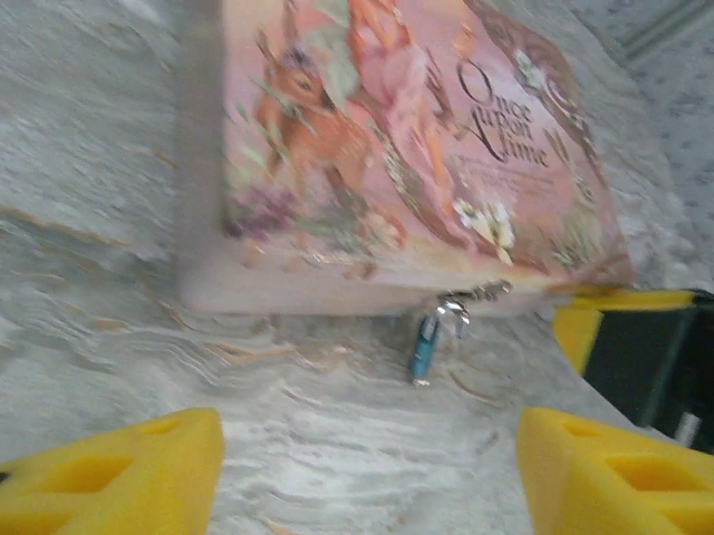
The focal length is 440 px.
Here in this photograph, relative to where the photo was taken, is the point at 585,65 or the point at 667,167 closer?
the point at 585,65

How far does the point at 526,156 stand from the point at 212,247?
173mm

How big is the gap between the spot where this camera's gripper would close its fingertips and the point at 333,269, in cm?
6.3

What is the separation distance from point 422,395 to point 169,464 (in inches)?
7.80

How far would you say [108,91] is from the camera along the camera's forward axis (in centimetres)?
20.8

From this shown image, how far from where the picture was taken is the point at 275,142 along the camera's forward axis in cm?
14.5

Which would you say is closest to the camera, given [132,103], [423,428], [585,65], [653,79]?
[132,103]

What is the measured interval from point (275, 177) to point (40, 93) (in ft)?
0.440

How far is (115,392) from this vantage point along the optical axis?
0.172 meters

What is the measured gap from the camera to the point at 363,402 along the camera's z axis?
0.755ft

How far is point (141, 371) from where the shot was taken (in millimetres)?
179

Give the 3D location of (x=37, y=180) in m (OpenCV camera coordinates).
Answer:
(-0.135, -0.037, 0.180)

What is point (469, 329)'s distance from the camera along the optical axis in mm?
291

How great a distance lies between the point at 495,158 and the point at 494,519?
0.672 ft

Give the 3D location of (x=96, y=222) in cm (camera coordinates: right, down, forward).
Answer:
(-11.5, -2.0, 18.7)

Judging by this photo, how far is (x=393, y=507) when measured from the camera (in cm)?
22.1

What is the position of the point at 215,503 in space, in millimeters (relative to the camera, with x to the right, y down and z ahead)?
(-60, 97, 178)

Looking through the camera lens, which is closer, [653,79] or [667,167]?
[667,167]

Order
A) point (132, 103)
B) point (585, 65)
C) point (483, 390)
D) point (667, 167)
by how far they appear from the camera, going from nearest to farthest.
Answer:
point (132, 103) < point (483, 390) < point (585, 65) < point (667, 167)

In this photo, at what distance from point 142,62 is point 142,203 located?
0.079 m

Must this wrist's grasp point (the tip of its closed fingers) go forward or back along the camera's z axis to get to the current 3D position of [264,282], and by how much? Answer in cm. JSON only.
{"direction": "forward", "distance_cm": 6.3}

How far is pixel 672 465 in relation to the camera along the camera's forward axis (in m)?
0.068

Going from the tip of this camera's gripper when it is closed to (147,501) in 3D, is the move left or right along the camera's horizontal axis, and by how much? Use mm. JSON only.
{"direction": "left", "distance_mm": 33}

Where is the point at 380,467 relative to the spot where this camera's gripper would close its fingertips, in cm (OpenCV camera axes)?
(0.8, 6.8, 13.1)

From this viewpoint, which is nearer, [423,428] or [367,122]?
[367,122]

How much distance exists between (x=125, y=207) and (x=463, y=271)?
0.152 meters

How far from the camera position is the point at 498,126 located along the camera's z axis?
0.749 ft
